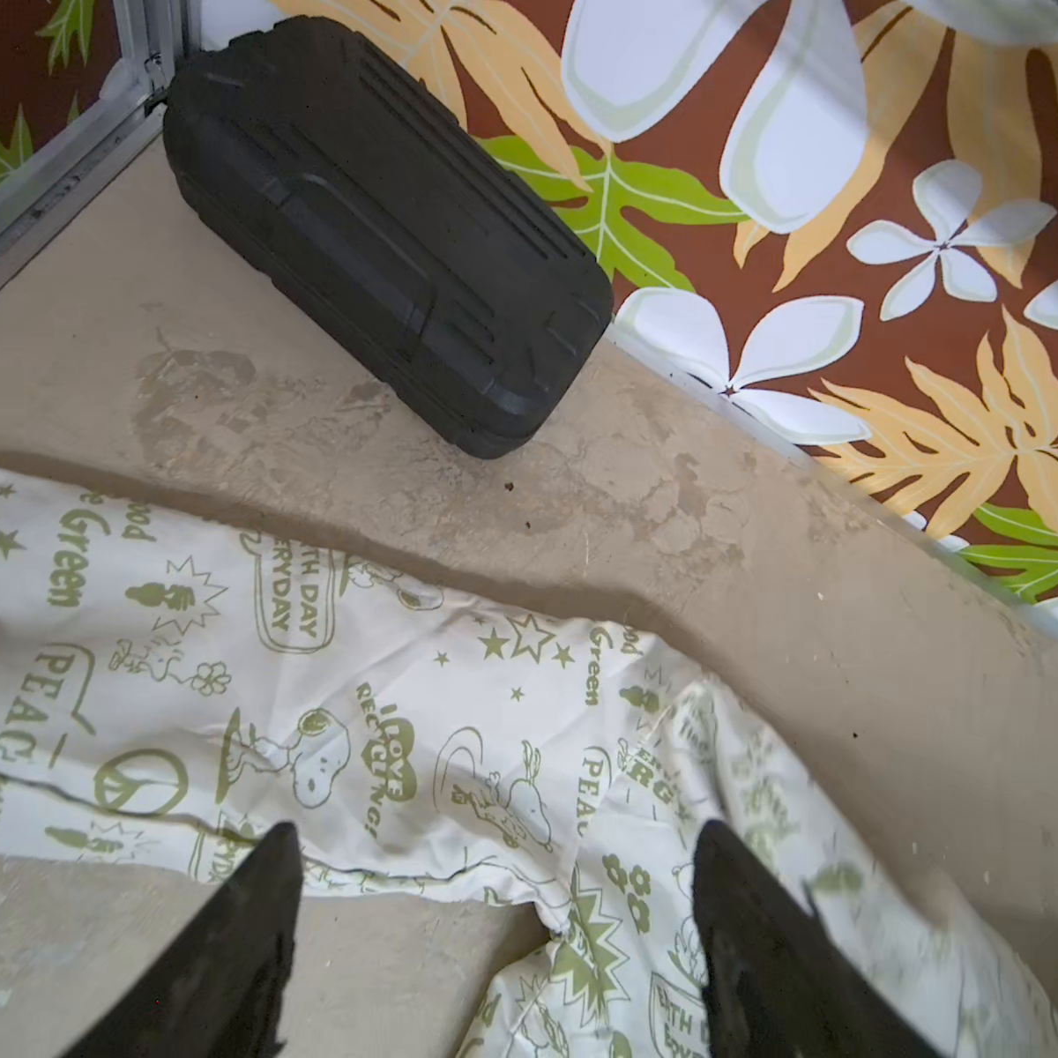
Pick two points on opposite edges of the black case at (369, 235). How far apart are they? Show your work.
Real span: about 14.0 cm
Endpoints: (303, 309), (463, 131)
Span in the image = sqrt((463 - 303)^2 + (309 - 131)^2) = 239 px
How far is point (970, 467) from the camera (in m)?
0.482
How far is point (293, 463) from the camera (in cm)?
31.9
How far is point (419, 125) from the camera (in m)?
0.340
